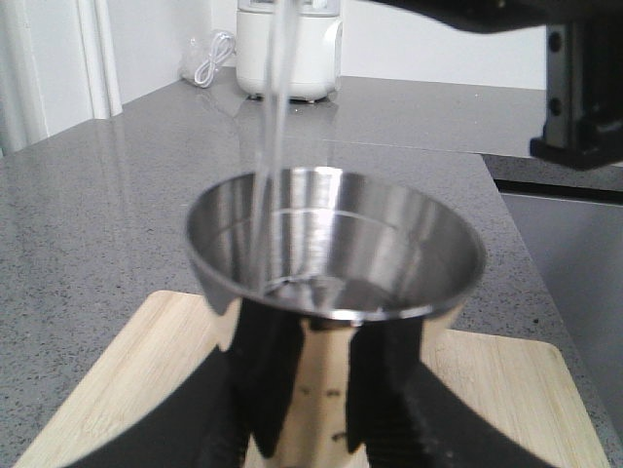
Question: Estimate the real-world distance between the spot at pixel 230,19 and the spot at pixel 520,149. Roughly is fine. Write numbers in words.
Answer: Seventy-four centimetres

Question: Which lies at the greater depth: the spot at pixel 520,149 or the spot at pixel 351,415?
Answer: The spot at pixel 520,149

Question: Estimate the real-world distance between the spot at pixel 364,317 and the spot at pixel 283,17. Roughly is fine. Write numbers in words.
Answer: Ten centimetres

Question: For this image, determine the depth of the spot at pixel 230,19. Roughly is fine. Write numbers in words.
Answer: One hundred fourteen centimetres

